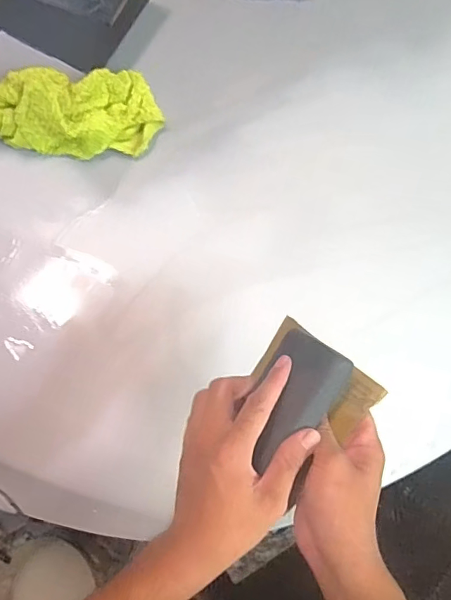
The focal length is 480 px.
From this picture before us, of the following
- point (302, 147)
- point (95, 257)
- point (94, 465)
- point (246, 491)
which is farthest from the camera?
point (302, 147)

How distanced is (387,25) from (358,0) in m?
0.050

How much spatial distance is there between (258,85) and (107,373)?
418 mm

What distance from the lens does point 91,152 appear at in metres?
0.591

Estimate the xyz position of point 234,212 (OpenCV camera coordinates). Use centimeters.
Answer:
(1.2, -10.8, 61.6)

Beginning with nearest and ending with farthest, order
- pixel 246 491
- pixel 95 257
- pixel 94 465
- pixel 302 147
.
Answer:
pixel 246 491 < pixel 94 465 < pixel 95 257 < pixel 302 147

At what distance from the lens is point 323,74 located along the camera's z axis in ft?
2.171

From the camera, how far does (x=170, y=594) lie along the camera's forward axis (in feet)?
1.024

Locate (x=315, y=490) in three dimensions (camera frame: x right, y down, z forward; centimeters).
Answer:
(6.7, 14.3, 34.4)

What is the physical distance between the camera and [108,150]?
0.601m

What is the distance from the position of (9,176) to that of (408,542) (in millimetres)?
1298

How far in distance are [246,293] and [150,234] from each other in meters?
0.138

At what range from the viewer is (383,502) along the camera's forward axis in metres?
1.311

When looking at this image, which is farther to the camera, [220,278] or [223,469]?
[220,278]

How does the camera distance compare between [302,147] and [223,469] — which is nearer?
[223,469]

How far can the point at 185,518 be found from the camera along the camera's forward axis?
1.103 feet

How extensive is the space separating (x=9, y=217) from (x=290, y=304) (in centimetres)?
36.1

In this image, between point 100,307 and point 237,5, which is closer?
point 100,307

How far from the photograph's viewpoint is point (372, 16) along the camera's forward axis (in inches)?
26.43

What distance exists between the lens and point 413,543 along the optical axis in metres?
1.245

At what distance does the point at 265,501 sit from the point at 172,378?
9.68 inches

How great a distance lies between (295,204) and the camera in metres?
0.642

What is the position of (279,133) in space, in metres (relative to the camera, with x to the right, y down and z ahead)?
(0.071, -0.215, 0.645)
